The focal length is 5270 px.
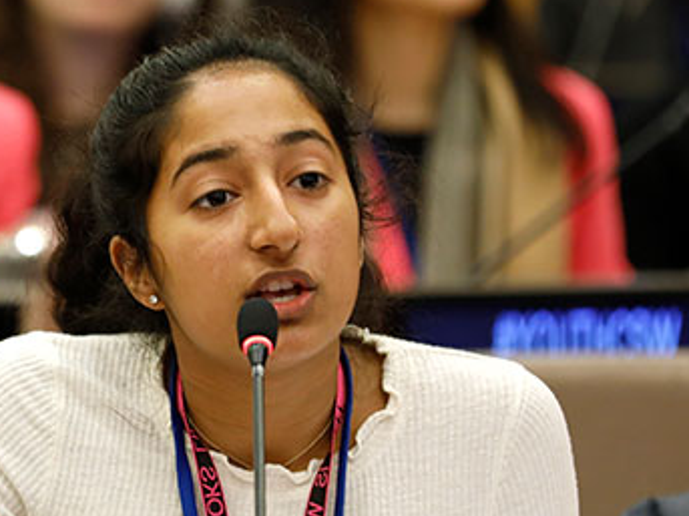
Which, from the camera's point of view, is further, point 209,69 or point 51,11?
point 51,11

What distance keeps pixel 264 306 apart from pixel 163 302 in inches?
17.2

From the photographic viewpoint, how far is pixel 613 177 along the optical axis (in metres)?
8.05

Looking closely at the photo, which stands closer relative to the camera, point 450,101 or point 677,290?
point 677,290

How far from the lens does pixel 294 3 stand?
8.14 meters

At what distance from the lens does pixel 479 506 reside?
4.64 meters

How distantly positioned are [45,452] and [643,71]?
711 cm

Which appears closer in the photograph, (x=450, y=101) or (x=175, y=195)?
(x=175, y=195)

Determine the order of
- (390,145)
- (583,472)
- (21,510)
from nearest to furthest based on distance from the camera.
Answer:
(21,510) < (583,472) < (390,145)

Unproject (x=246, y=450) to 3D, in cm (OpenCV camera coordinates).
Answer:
(-9, 17, 469)

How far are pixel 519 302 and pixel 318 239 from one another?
1374mm

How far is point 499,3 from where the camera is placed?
8.42 meters

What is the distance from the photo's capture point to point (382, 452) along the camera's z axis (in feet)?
15.3

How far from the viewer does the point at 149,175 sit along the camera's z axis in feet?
15.6

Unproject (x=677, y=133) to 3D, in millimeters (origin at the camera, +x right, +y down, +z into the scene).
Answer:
(556, -208, 8841)

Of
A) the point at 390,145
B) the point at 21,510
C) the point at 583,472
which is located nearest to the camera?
the point at 21,510

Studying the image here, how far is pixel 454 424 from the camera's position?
468 centimetres

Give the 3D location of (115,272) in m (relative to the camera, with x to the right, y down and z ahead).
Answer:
(-0.22, 0.01, 4.97)

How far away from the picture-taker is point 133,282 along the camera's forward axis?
482cm

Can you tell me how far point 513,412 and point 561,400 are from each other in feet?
2.95

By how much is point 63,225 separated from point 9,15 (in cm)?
429

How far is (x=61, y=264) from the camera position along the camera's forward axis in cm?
506

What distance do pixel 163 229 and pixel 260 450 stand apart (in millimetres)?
498
